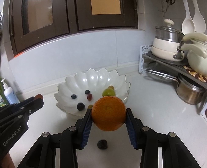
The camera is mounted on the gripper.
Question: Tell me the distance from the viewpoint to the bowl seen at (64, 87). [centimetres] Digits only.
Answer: 38.2

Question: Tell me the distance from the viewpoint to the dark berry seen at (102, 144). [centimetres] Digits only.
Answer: 20.2

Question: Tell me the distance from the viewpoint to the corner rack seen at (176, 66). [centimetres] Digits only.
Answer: 29.2

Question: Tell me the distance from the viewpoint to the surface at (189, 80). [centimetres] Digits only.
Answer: 24.8

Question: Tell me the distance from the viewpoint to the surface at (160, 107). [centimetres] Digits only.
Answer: 29.5

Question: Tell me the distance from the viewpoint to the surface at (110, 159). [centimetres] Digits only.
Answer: 17.8

